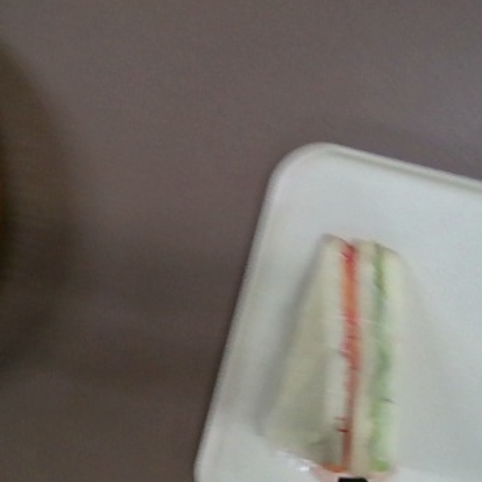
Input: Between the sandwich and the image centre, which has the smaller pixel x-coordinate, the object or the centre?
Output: the centre
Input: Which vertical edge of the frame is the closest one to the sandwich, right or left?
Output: right
